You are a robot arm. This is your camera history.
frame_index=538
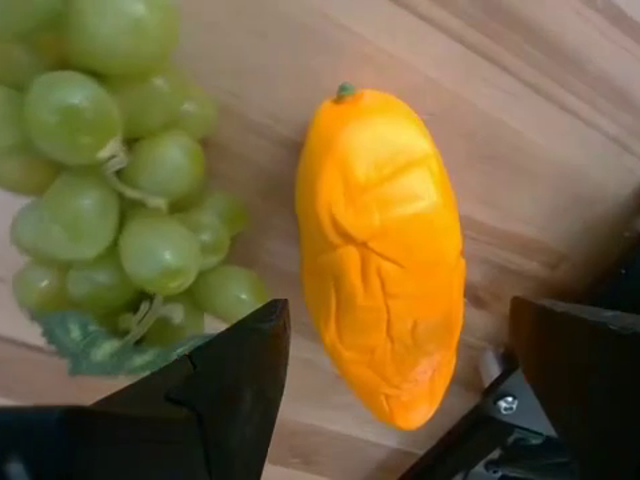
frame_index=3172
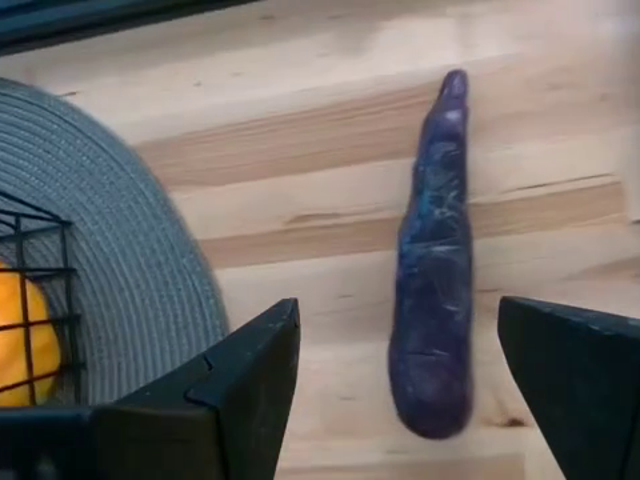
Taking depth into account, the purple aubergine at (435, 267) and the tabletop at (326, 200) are 73 mm apart.
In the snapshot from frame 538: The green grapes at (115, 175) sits 107 mm from the camera.
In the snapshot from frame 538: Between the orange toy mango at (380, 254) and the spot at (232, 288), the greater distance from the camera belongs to the spot at (232, 288).
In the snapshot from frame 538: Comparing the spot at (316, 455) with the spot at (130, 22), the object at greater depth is the spot at (316, 455).
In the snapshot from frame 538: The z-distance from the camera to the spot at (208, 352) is 76 mm.
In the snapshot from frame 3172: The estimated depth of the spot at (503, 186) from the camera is 204 mm.
